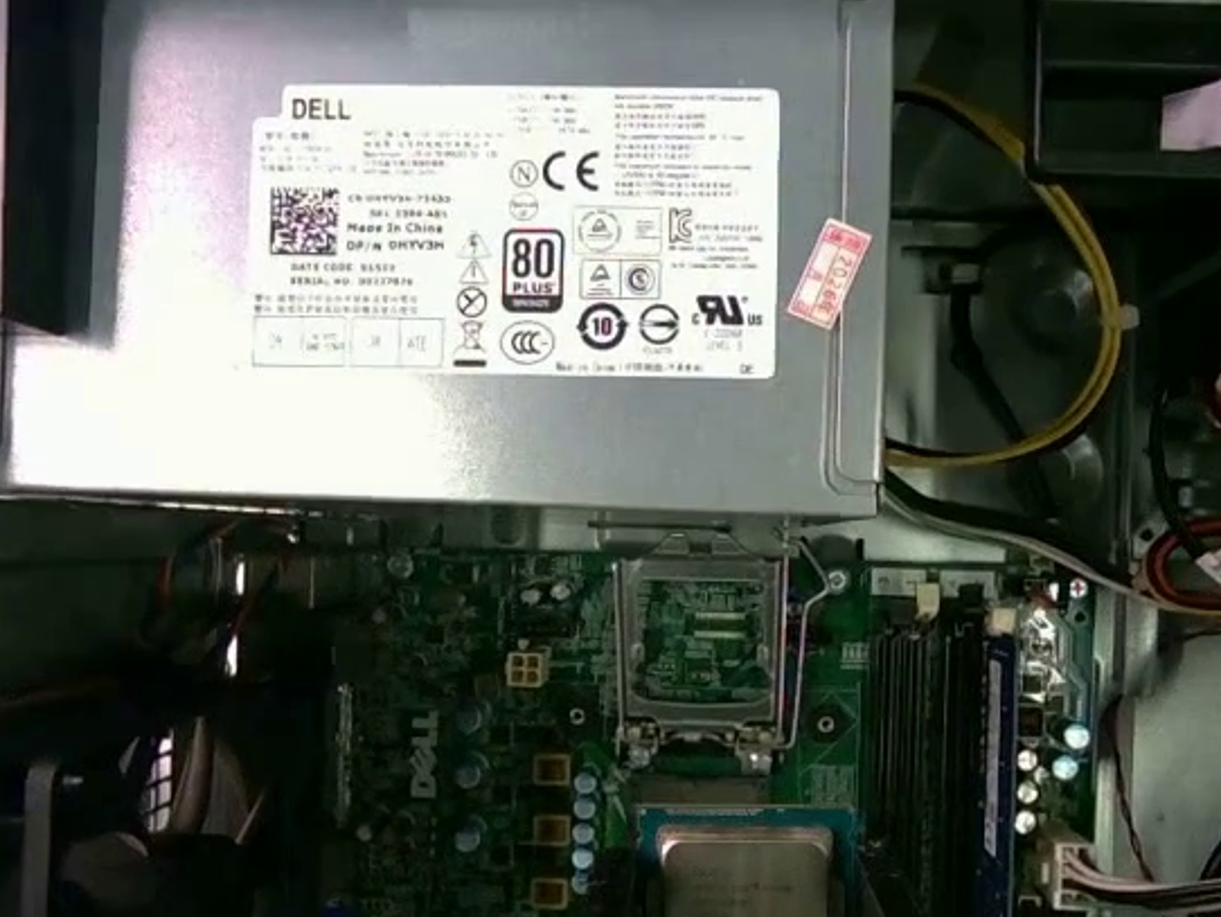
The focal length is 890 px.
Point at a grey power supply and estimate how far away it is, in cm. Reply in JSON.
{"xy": [458, 239], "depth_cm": 12.9}
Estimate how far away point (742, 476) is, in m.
0.129
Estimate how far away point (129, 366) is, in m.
0.130
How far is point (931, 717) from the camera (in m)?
0.266
